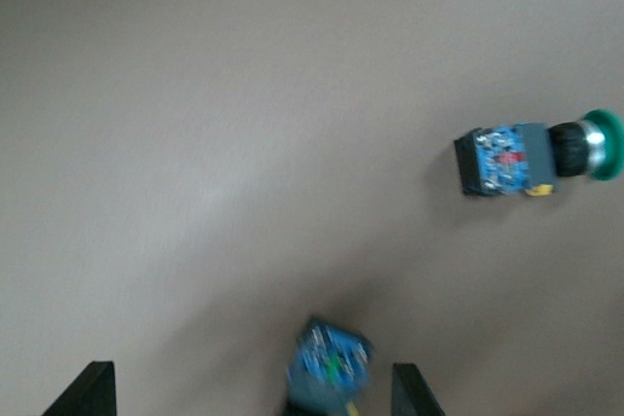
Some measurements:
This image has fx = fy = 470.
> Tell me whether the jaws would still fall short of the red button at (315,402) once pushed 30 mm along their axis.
yes
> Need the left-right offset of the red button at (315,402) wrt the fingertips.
The sideways correction needed to align the end effector with the red button at (315,402) is 26 mm right.
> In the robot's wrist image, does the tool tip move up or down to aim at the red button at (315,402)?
In image space, the end effector points at the red button at (315,402) after moving down.
